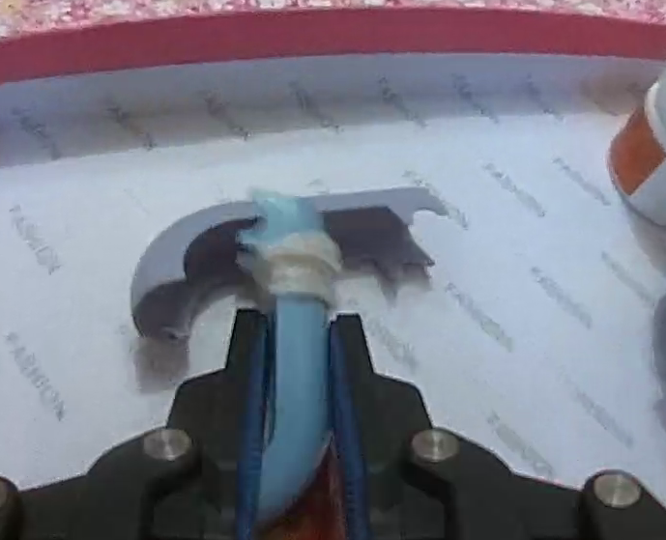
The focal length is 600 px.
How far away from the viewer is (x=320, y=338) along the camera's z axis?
11.5 cm

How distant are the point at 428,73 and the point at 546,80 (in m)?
0.047

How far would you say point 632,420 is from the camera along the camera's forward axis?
0.142m

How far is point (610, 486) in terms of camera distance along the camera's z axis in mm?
72

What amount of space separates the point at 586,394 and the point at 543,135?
0.086 meters

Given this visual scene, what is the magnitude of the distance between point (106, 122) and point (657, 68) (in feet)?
0.647

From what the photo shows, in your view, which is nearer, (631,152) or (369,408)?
(369,408)

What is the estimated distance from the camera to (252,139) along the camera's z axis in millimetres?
160

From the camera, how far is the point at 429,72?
0.172 m

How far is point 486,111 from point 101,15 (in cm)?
14.2

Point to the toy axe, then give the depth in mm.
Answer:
(287, 263), 123 mm

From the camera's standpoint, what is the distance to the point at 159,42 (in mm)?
139

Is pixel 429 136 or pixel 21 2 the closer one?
pixel 429 136

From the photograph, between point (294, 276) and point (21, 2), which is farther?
point (21, 2)

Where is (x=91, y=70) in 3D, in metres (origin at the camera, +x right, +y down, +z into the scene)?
(-0.063, -0.051, 0.138)

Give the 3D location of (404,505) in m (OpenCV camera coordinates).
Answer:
(0.010, 0.032, 0.076)

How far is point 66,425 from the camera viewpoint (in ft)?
0.384

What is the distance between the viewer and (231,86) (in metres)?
0.156
